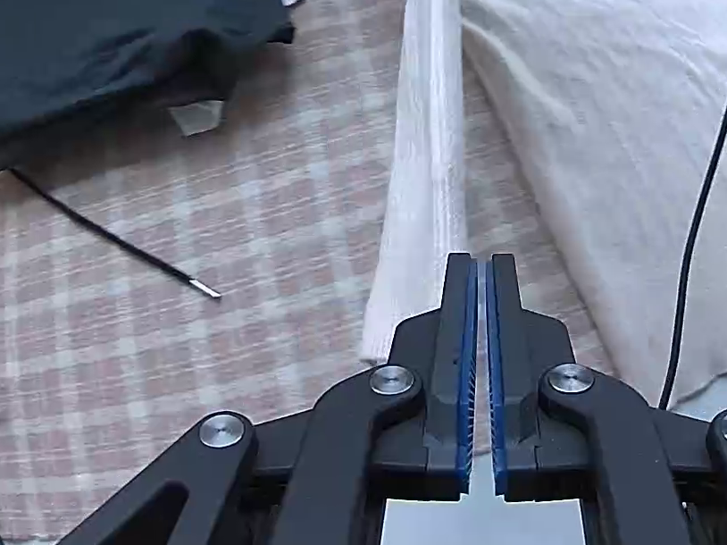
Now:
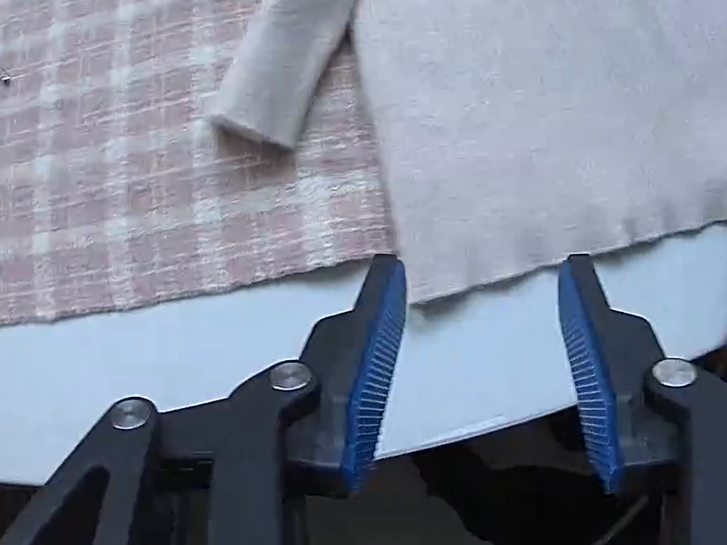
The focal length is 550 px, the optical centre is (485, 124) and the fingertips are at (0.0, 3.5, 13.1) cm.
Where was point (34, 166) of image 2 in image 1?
[278, 375]
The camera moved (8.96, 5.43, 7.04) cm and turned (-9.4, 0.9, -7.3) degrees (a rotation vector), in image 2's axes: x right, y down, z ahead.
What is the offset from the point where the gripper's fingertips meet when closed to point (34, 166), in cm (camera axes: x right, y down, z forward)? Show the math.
Same point in image 1: (278, 375)
Lens distortion: too large to triangulate
Estimated depth ≈ 19.6 cm
Right of the camera ≈ -21.5 cm
Down from the camera ≈ 2.0 cm
Offset = (right, down, depth) - fingertips = (-21.5, 2.0, 19.6) - (0.0, 3.5, 13.1) = (-21.5, -1.5, 6.5) cm
Between the fingers? no
